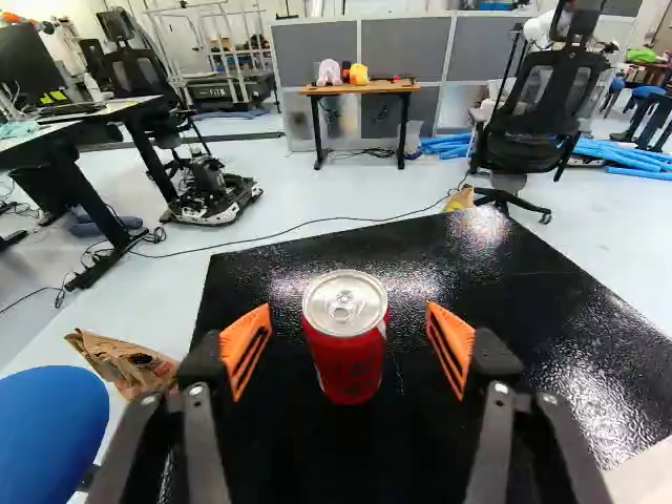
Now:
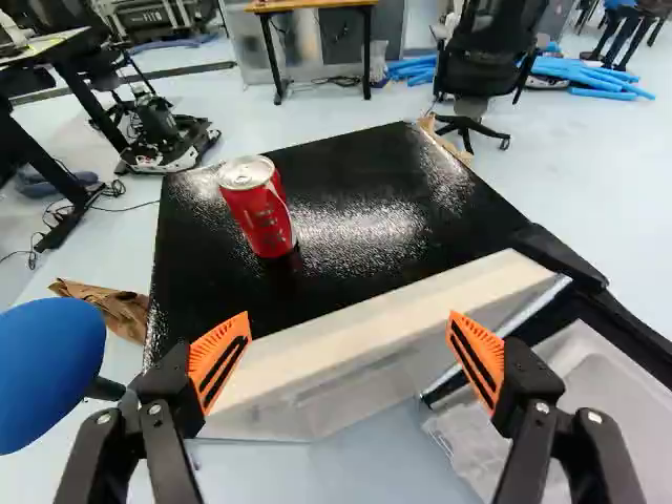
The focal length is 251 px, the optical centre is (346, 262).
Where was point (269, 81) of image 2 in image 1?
[311, 149]
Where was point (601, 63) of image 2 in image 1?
[634, 144]
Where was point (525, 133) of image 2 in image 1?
[564, 209]
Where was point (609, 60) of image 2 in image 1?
[643, 142]
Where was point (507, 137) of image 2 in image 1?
[548, 211]
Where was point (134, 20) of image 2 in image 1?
[201, 93]
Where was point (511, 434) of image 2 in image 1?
on the gripper
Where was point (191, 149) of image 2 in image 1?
[234, 205]
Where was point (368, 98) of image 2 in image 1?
[401, 168]
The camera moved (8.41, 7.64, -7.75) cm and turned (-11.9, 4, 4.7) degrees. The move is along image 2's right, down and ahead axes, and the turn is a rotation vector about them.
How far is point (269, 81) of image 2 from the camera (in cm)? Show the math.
Same point in image 1: (311, 149)
Lens distortion: small
Corrected for the turn = (311, 149) rotated by (11.9, -4, -4.7) degrees = (274, 81)
Parallax in x = 274 - 269 = 5 px, too small to triangulate
Estimated depth ~ 276.9 cm
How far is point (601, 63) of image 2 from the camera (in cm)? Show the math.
Same point in image 1: (634, 144)
Lens distortion: too large to triangulate
Estimated depth ~ 238.6 cm
